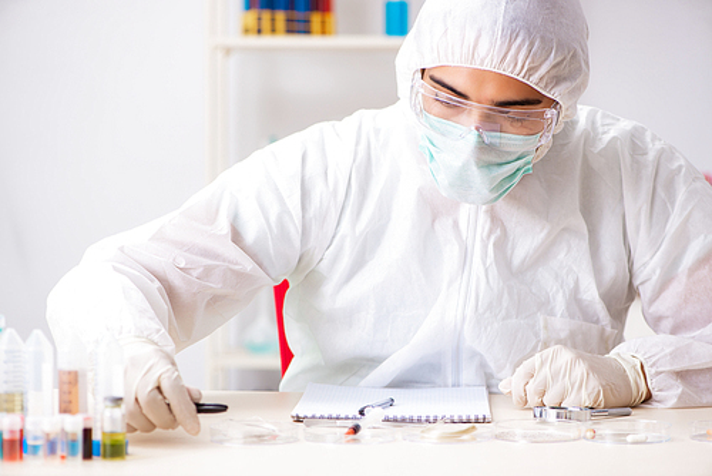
Operator: What is the depth value of the safety glasses at <479, 117>?
[A] 1.3 metres [B] 2.7 metres [C] 1.8 metres [D] 0.9 metres
Robot: [A]
Operator: Find the distance between the spiral notebook at <402, 405> and the safety glasses at <479, 117>. No need to be exact.
Robot: 0.3 metres
Operator: what is distance of the latex glove at <577, 379> to the camera
[A] 11.7 metres [B] 1.2 metres [C] 2.5 metres [D] 5.5 metres
Robot: [B]
Operator: Depth of the green surgical mask at <474, 161> from the viewer?
[A] 1.3 metres [B] 1.9 metres
Robot: [A]
Operator: how far is it the point at <332, 225> to the latex glove at <577, 379>
[A] 0.2 metres [B] 0.3 metres
Robot: [B]
Operator: Find the depth of the point at <332, 225>.
[A] 0.8 metres [B] 1.3 metres
Robot: [B]
Operator: Tell me if the spiral notebook at <402, 405> is beyond 0.6 metres from the camera.
[A] Yes [B] No
Robot: [A]
Operator: How far from the camera would you say the point at <627, 244> is?
[A] 2.6 metres [B] 4.7 metres [C] 8.7 metres [D] 1.4 metres
Robot: [D]
